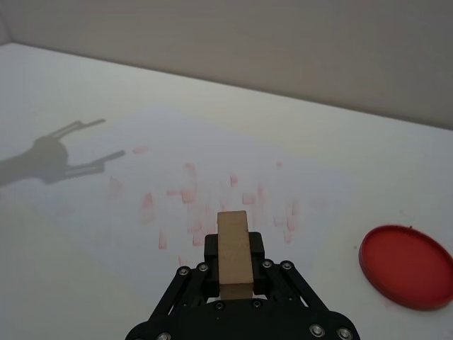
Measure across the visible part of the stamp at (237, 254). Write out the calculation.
True size ≈ 1.8 cm
Opposite edges: (217, 256), (251, 254)
Apparent size = √((251 − 217)² + (256 − 254)²) = 34 px
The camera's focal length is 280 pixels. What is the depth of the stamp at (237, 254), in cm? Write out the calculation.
Depth = focal length × true size / apparent size = 280 × 1.8 / 34 = 14.8 cm
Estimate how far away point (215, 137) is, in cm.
35.0
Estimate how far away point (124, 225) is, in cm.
27.0
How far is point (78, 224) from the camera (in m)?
0.274
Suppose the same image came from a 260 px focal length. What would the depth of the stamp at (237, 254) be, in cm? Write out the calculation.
Depth = focal length × true size / apparent size = 260 × 1.8 / 34 = 13.8 cm
